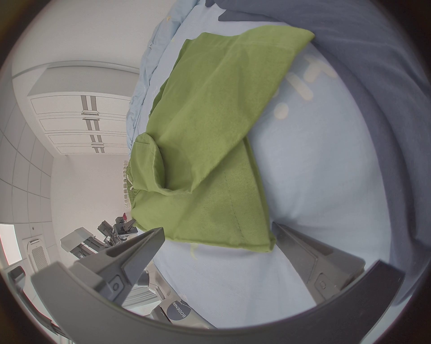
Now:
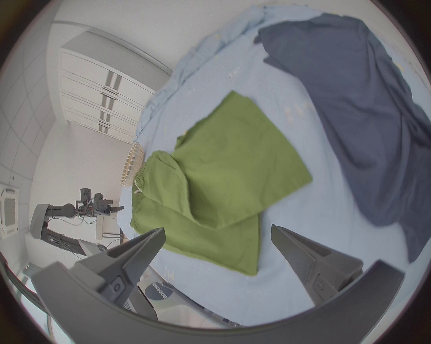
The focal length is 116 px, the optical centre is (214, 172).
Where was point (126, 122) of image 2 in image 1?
[117, 136]
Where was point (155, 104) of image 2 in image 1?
[133, 113]
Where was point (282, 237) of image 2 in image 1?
on the gripper
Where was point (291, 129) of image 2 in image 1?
[290, 135]
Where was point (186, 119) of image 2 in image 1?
hidden
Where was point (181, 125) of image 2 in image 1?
hidden
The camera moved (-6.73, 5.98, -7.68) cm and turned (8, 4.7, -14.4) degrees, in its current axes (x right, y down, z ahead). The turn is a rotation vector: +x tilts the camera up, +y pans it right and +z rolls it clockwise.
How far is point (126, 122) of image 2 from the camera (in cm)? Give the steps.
Match in image 1: (117, 136)
Lens distortion: too large to triangulate
Estimated depth ≈ 154.3 cm
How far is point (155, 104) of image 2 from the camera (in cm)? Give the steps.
Match in image 1: (133, 113)
Lens distortion: too large to triangulate
Estimated depth ≈ 77.9 cm
